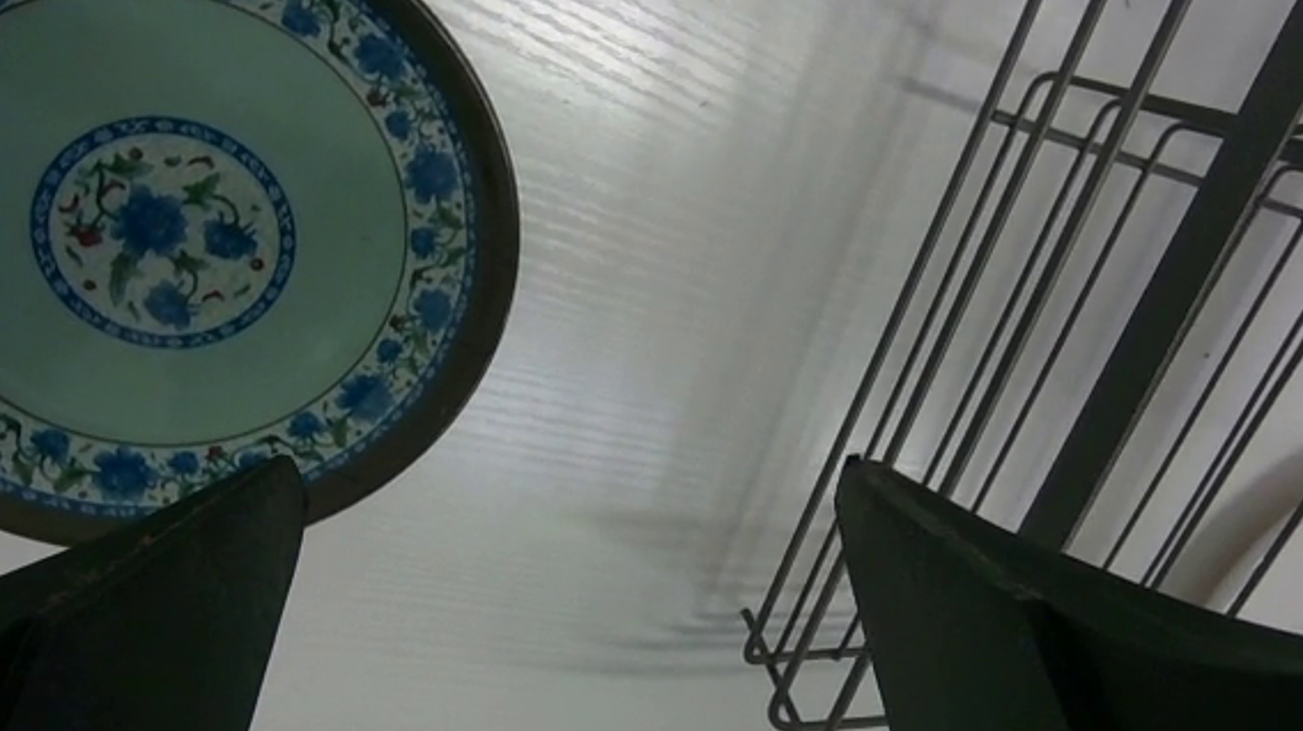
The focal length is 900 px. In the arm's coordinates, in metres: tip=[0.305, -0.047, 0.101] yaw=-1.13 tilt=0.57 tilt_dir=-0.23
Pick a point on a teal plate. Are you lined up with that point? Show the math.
Teal plate: pixel (191, 226)
Where the gripper would land: (442, 298)
Offset right in the picture: about -0.054 m
Offset up in the picture: about 0.023 m
Picture right, in the arm's axes = (cos(yaw), sin(yaw)) = (cos(-1.13), sin(-1.13)) = (0.427, -0.904)
Picture up, in the arm's axes = (-sin(yaw), cos(yaw)) = (0.904, 0.427)
Move = offset right * picture right + offset up * picture up = -0.054 * (0.427, -0.904) + 0.023 * (0.904, 0.427) = (-0.002, 0.059) m
Target = tip + move = (0.305, -0.047) + (-0.002, 0.059) = (0.303, 0.012) m
Distance to move = sqrt((-0.002)^2 + 0.059^2) = 0.059 m
Lined up (within 0.02 m)? 0.059 >= 0.02, so no
